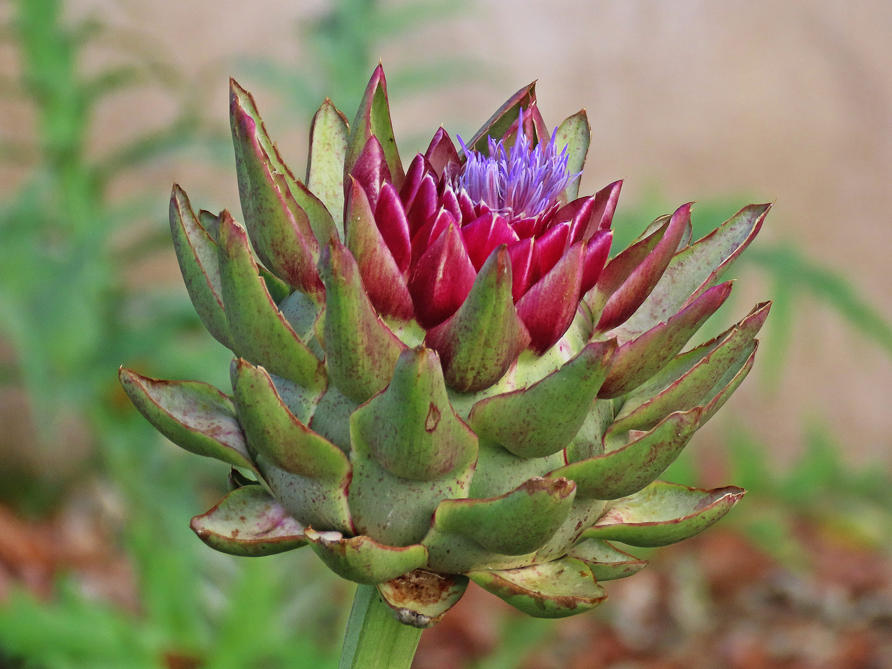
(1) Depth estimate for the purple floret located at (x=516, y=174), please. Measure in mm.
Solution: I'd say 287mm.
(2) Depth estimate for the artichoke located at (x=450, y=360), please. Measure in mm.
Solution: I'd say 264mm.
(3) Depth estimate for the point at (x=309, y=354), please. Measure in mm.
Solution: I'd say 271mm.
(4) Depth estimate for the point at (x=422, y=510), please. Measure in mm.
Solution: I'd say 266mm.
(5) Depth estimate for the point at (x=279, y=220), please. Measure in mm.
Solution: I'd say 274mm.
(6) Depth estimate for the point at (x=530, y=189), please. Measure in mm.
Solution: I'd say 288mm.
